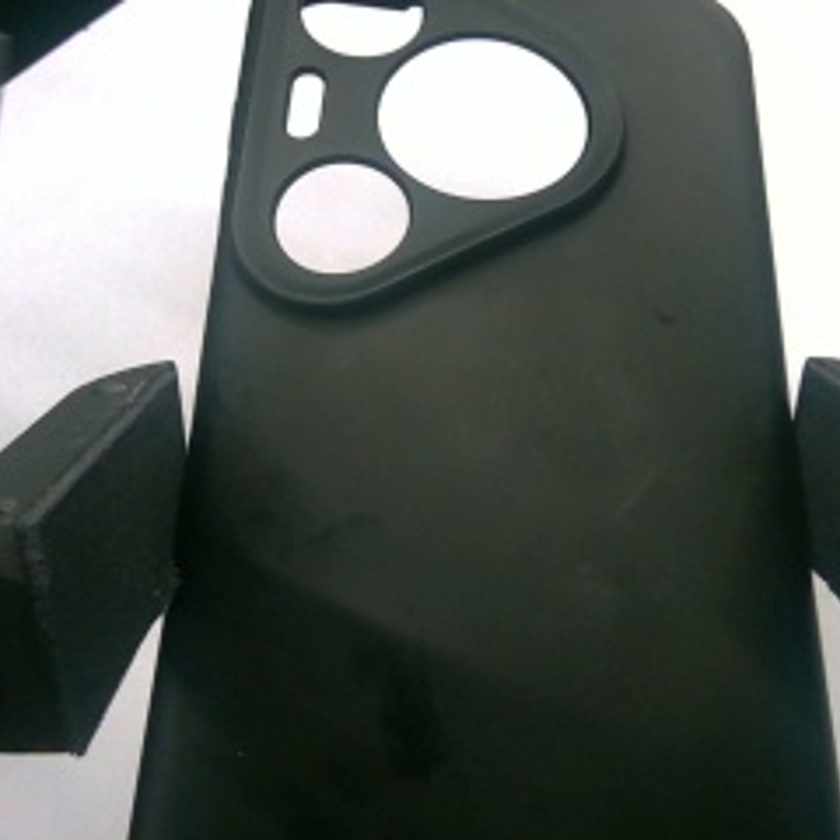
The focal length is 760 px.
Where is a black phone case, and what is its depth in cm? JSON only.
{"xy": [491, 645], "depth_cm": 8.7}
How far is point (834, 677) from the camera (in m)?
0.158
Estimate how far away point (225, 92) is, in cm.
36.7
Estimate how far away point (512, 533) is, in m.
0.091
